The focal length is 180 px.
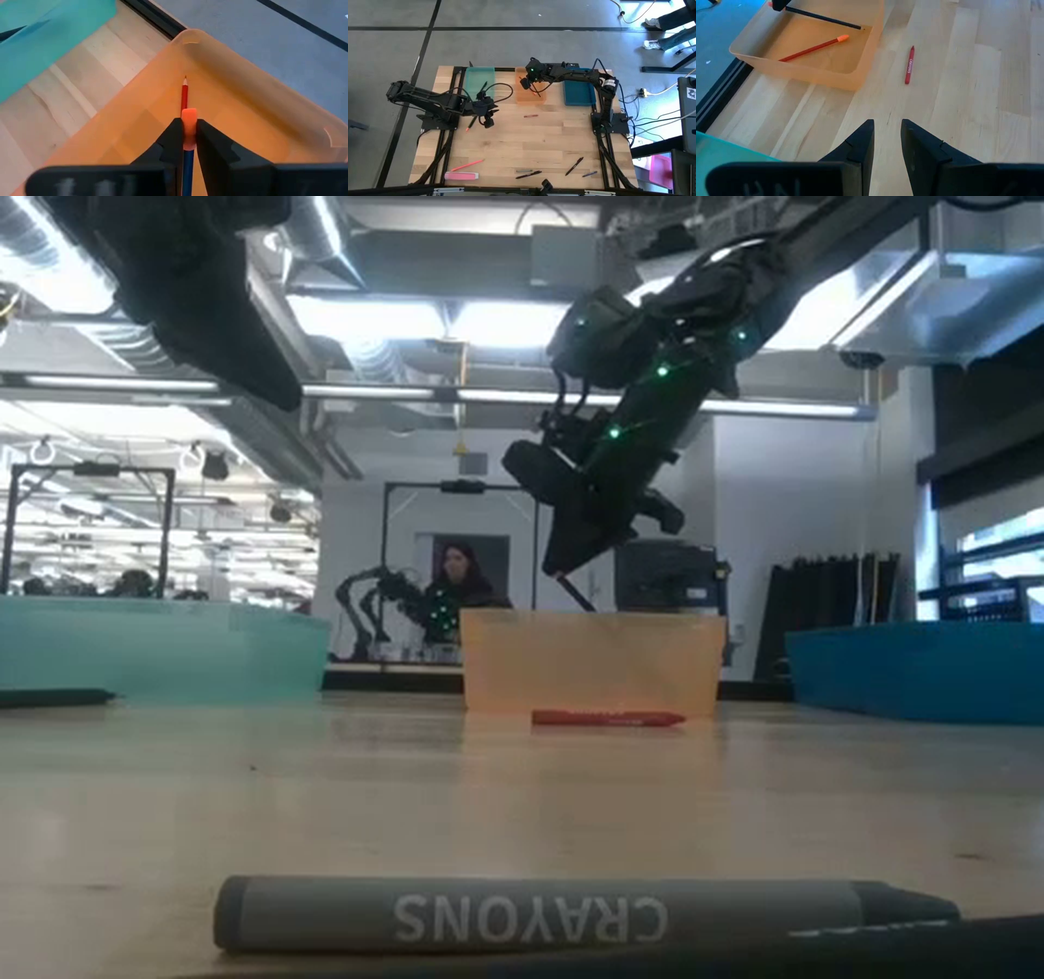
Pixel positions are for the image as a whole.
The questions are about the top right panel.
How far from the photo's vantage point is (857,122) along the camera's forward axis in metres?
0.300

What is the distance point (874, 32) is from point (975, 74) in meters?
0.199

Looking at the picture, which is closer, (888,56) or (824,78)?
(824,78)

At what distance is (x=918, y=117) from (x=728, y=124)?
1.138ft

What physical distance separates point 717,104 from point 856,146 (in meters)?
0.398

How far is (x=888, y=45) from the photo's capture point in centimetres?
36.7

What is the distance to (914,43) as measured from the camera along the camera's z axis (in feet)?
1.185

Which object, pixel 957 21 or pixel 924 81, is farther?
pixel 957 21

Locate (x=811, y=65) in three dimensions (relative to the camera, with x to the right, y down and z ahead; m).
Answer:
(-0.127, -0.073, 0.368)

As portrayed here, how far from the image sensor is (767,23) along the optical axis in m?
0.394

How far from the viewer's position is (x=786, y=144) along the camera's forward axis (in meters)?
0.297

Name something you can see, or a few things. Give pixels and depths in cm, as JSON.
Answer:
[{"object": "dark slim stick", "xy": [824, 18], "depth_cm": 41.3}, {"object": "red pencil", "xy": [813, 48], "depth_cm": 38.0}]

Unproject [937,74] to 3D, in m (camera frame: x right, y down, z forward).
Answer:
(0.122, -0.047, 0.323)

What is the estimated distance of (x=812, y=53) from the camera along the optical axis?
38.1cm

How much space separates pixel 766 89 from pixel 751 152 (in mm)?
124

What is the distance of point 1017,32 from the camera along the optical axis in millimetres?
343

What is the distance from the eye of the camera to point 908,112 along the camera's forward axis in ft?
0.977

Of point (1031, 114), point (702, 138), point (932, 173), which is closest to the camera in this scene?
point (932, 173)
